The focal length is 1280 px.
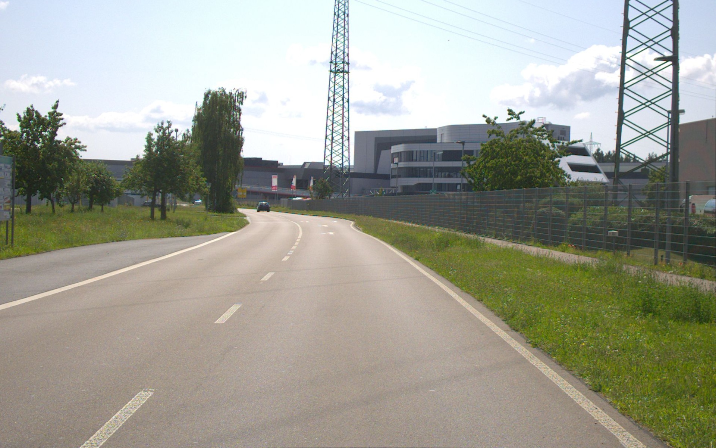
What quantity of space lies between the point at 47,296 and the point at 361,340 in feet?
25.6

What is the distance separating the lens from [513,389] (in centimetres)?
1050

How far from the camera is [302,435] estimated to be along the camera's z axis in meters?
8.46

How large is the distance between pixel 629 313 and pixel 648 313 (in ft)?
1.13

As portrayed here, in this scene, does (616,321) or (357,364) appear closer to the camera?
(357,364)

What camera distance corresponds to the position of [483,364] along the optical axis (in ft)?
39.9

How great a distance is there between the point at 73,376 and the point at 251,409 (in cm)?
237

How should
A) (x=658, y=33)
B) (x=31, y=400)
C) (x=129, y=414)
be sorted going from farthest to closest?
(x=658, y=33) > (x=31, y=400) > (x=129, y=414)

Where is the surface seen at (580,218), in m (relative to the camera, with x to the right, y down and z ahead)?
(7.28, -0.01, 41.42)

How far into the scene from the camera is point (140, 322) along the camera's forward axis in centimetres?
1594

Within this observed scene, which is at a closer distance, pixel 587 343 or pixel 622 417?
pixel 622 417

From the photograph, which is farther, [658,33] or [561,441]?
[658,33]

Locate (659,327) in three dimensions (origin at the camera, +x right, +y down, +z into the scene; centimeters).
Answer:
(363, 129, 1526)

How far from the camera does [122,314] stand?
1711 centimetres

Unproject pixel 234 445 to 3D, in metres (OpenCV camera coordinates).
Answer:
(-0.76, 1.40, 8.00)

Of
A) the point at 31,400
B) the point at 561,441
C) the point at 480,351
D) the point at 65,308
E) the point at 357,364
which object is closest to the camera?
the point at 561,441

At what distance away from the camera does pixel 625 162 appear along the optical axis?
207 feet

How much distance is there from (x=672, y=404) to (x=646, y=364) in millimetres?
1546

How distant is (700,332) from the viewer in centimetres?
1480

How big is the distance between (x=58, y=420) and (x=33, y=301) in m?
10.3

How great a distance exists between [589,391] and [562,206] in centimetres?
3393

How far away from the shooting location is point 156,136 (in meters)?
75.3

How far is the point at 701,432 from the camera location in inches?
322
